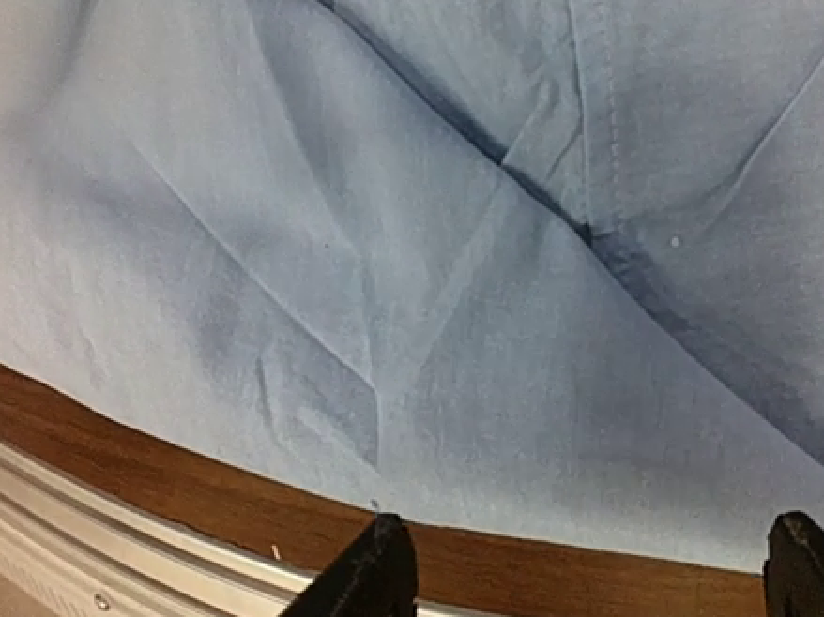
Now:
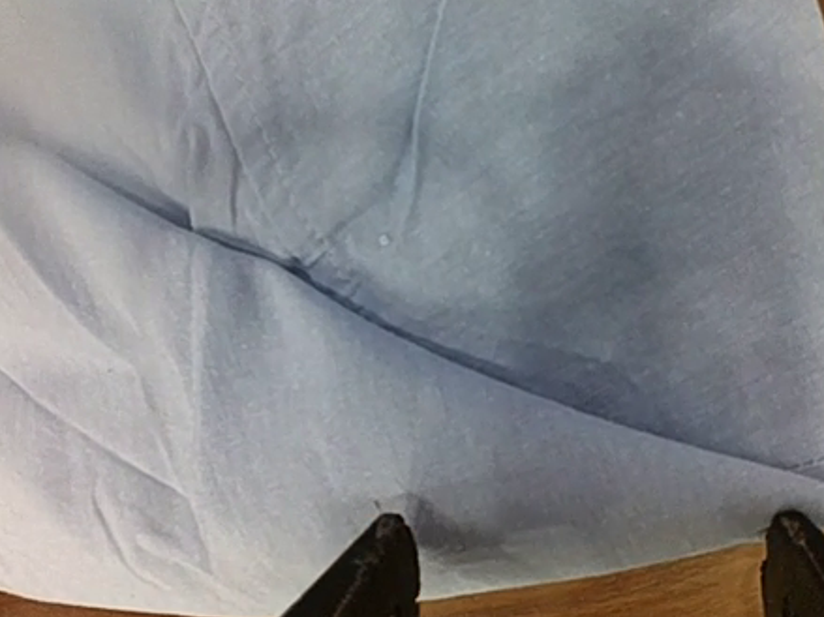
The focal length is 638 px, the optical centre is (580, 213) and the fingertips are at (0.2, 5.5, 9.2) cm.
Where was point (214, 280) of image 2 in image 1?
[512, 219]
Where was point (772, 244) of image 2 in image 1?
out of view
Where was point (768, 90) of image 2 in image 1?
out of view
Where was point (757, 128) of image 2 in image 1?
out of view
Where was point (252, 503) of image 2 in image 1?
[462, 420]
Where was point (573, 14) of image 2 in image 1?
out of view
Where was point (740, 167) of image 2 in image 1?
out of view
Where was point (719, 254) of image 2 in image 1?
out of view
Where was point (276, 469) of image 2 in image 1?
[504, 399]
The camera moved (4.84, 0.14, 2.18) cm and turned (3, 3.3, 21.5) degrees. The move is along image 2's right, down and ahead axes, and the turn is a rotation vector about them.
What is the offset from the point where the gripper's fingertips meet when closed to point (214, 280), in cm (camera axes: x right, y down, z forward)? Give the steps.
Match in image 1: (512, 219)
Lens distortion: too large to triangulate
Depth by eye ~ 10.5 cm
Right of the camera ~ -6.8 cm
Down from the camera ~ 1.2 cm
Offset = (right, down, depth) - fingertips = (-6.8, 1.2, 10.5) - (0.2, 5.5, 9.2) = (-7.0, -4.3, 1.3) cm
Between the fingers? no
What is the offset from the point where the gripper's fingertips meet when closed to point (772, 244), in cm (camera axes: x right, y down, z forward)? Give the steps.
Match in image 1: out of view, so can't triangulate
Depth by eye ~ 9.7 cm
Right of the camera = (x - centre x) * depth / focal length = (772 - 580) * 9.7 / 638 = 2.9 cm
Down from the camera = (y - centre y) * depth / focal length = (244 - 213) * 9.7 / 638 = 0.5 cm
Offset = (right, down, depth) - fingertips = (2.9, 0.5, 9.7) - (0.2, 5.5, 9.2) = (2.7, -5.0, 0.5) cm
Between the fingers? no
